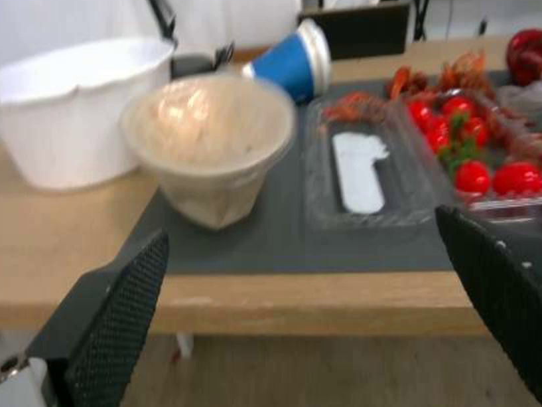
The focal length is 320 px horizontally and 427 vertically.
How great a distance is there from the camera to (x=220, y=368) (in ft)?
3.654

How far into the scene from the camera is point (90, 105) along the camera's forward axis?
337 mm

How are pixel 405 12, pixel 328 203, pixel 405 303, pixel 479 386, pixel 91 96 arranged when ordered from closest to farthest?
pixel 405 303, pixel 328 203, pixel 91 96, pixel 405 12, pixel 479 386

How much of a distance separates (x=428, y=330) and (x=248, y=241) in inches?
5.82

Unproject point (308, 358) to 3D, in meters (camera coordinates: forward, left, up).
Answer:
(1.102, -0.129, -0.395)

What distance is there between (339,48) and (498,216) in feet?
1.657

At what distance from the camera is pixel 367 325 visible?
0.226 m

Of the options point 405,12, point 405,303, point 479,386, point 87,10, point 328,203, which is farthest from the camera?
point 479,386

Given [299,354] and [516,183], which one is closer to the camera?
[516,183]

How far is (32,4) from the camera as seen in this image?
79.9 cm

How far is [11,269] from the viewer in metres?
0.299

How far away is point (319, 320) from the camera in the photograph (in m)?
0.231

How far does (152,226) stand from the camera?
0.315m

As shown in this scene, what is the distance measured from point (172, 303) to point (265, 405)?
2.847ft

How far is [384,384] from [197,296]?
0.947 m

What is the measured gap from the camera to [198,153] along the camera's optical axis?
1.167 ft

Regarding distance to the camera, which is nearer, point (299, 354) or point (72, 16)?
point (72, 16)

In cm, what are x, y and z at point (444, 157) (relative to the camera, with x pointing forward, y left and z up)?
(30.8, -16.6, 3.3)

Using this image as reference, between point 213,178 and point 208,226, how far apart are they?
0.235ft

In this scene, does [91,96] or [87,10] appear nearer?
[91,96]

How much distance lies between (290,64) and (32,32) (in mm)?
755

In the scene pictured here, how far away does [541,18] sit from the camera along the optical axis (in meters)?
2.516

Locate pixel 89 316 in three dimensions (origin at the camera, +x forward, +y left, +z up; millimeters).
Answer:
(79, 44, -21)
